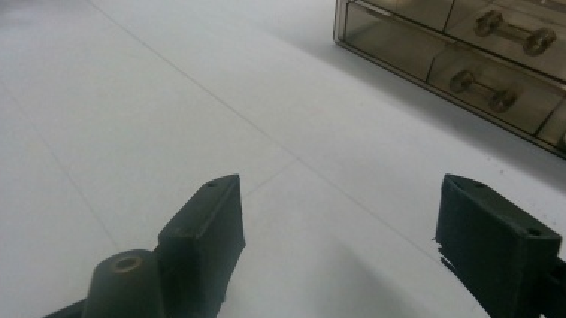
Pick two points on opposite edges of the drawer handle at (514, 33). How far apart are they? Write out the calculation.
Physical size: about 3.4 cm
Opposite edges: (477, 21), (548, 45)
Apparent size = sqrt((548 - 477)^2 + (45 - 21)^2) = 75 px
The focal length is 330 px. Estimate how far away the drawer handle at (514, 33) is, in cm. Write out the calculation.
Distance = focal length * physical size / apparent size = 330 * 3.4 / 75 = 15.0 cm
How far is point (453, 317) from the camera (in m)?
0.124
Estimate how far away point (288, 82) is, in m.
0.220
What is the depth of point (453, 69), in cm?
19.4
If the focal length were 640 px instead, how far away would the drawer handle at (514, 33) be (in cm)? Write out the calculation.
Distance = focal length * physical size / apparent size = 640 * 3.4 / 75 = 29.0 cm
